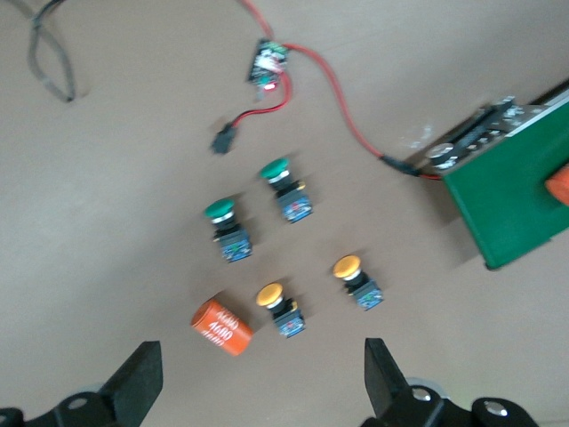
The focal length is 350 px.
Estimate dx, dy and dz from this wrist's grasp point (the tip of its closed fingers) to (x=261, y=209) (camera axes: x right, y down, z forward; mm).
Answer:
(-24, -73, 303)

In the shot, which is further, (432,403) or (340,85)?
(340,85)

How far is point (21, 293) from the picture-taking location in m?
0.483

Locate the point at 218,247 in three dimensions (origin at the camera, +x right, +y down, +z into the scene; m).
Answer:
(-0.096, 0.042, 0.481)

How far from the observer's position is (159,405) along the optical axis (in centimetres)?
56.1

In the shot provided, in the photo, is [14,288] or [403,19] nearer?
[403,19]

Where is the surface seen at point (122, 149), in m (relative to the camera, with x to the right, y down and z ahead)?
(-0.207, -0.085, 0.430)

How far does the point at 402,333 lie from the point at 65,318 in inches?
20.11

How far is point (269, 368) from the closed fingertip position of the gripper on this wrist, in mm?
428

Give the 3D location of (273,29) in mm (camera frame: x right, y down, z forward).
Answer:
(-16, -217, 396)

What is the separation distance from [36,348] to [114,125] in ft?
1.188

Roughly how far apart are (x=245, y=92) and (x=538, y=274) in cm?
50.6

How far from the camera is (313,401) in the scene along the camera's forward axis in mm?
578

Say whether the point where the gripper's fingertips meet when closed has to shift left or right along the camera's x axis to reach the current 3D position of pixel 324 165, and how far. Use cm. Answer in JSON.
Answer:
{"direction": "right", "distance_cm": 6.0}

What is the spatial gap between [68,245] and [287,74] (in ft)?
1.213

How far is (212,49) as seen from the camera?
39.9cm

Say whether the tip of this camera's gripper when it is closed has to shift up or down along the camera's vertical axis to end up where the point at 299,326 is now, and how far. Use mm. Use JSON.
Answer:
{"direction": "down", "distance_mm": 95}

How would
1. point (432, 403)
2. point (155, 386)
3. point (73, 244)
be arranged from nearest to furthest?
point (432, 403), point (155, 386), point (73, 244)

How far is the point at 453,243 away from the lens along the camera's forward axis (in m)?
0.497

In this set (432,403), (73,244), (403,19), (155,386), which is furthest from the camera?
(73,244)

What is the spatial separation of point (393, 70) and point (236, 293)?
0.365m

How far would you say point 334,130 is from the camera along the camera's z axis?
437 mm

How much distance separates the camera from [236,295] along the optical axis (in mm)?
507

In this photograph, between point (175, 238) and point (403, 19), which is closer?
point (403, 19)

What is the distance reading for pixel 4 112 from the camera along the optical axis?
407mm

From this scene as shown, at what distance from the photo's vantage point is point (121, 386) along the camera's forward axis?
11.4 cm

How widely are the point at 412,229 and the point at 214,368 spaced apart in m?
0.373
